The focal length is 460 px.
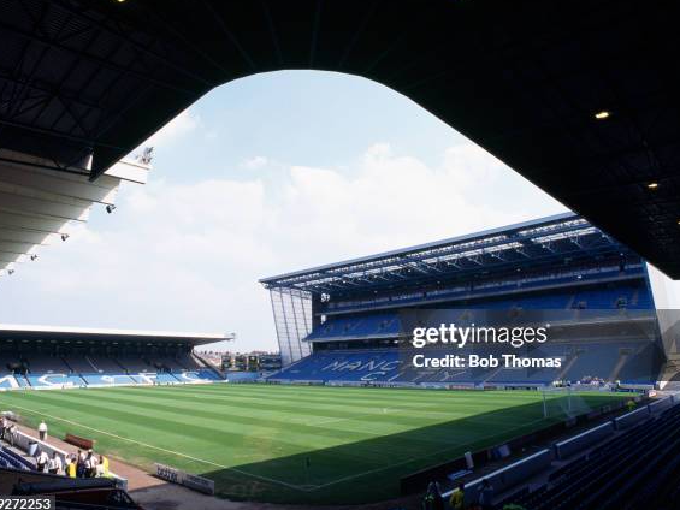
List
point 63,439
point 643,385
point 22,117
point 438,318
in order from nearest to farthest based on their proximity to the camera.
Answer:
point 22,117 → point 63,439 → point 643,385 → point 438,318

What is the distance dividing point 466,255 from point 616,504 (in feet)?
179

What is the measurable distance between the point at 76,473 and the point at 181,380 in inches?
2536

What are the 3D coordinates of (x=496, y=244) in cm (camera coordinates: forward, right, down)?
(5627, 1887, -122)

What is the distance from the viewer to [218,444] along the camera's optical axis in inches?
956

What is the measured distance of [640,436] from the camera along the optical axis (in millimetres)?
19087

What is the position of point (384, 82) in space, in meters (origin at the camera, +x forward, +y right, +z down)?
(12.24, 1.17, -4.54)

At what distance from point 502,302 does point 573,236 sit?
62.4ft

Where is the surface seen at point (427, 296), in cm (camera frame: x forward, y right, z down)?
(7792, 1471, 697)

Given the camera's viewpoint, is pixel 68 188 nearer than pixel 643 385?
Yes

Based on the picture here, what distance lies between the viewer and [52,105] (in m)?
12.7

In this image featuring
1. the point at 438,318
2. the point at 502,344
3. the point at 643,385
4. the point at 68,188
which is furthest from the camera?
the point at 438,318

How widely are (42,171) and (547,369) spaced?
55637mm

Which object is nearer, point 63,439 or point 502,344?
point 63,439

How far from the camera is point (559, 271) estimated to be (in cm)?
6489

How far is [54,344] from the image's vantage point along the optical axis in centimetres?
7423

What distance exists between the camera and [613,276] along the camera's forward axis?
5940 centimetres

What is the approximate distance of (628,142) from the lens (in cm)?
1540

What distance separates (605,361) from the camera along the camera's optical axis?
173 feet

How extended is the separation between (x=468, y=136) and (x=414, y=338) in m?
61.7

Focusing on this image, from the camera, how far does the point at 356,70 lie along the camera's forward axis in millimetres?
11794

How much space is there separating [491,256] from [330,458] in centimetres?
4855

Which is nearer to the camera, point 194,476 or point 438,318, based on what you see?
point 194,476
